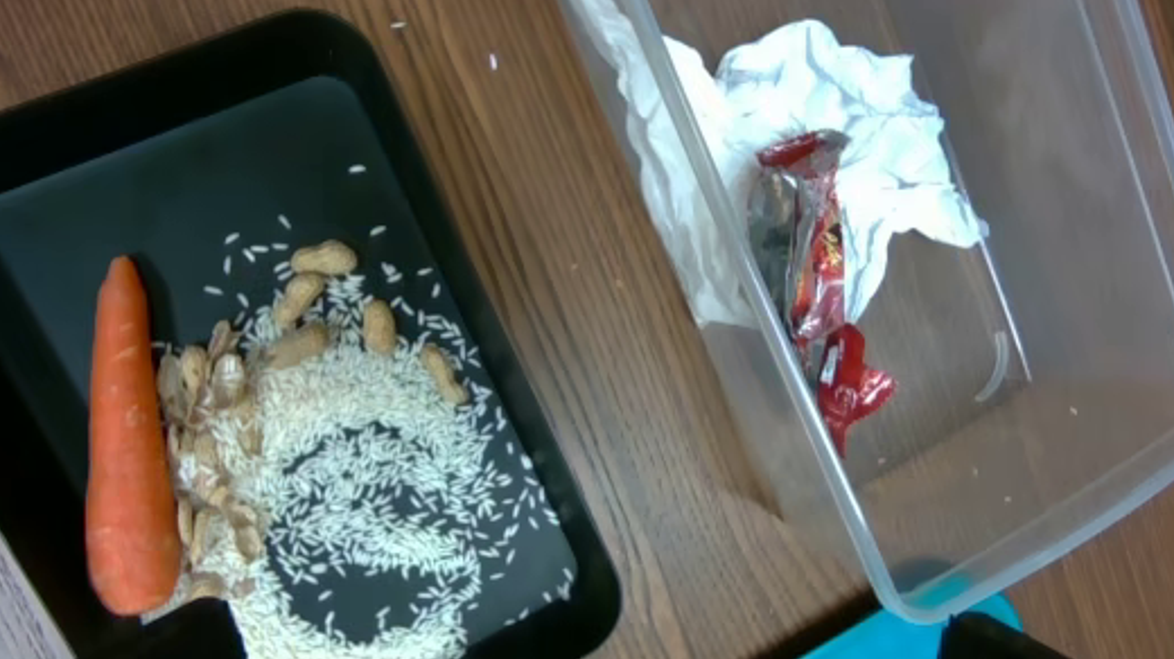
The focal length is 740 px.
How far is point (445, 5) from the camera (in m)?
0.310
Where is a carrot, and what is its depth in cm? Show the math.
Pixel: (134, 558)
Edge pixels: (106, 277), (139, 612)
Apparent size = sqrt((139 - 106)^2 + (612 - 277)^2) = 337 px
Actual size: about 12.7 cm
Depth = focal length * actual size / apparent size = 740 * 12.7 / 337 = 27.9 cm
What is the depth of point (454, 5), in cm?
31.0
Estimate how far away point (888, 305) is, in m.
0.370
